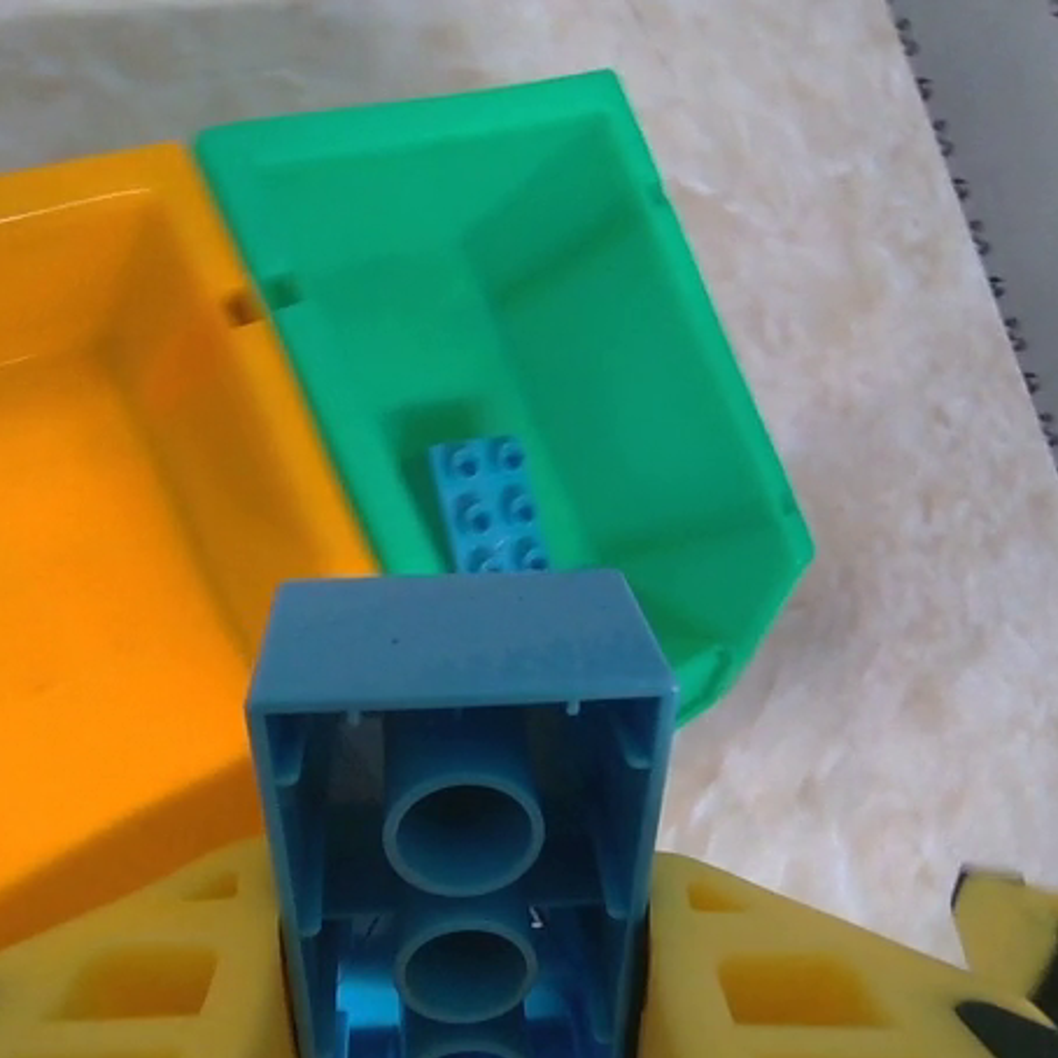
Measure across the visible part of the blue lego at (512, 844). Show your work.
Actual span ≈ 2.9 cm
Edge pixels: (271, 844), (653, 844)
Span in pixels = 653 - 271 = 382 px
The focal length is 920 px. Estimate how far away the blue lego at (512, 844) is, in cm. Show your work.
Depth = focal length * actual span / span in pixels = 920 * 2.9 / 382 = 7.0 cm
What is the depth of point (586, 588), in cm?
7.8
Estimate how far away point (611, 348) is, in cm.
26.7
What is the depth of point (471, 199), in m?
0.27
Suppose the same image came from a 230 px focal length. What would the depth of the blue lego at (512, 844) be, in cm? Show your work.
Depth = focal length * actual span / span in pixels = 230 * 2.9 / 382 = 1.7 cm
